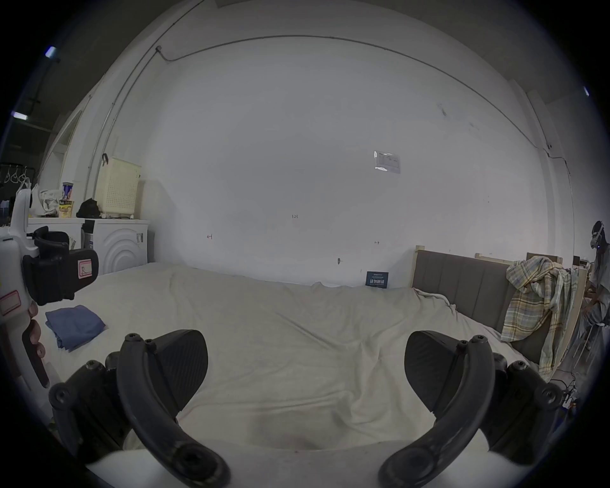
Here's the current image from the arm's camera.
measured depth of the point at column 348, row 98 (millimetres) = 1193
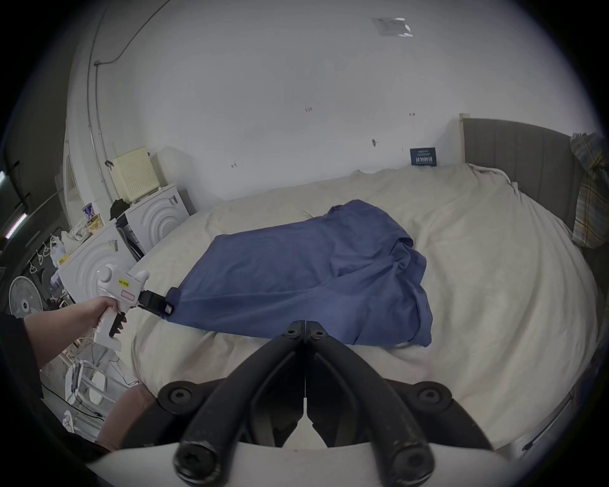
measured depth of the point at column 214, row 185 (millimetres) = 1347
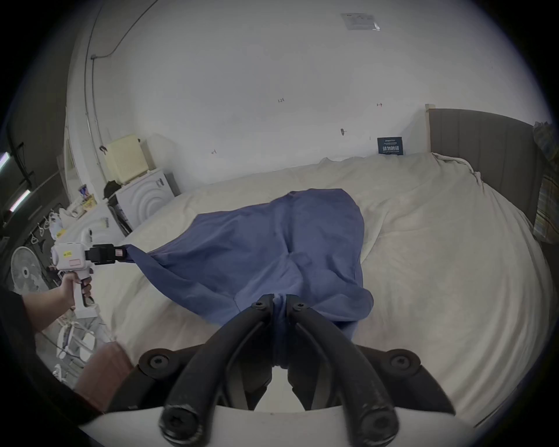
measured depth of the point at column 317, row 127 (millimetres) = 923
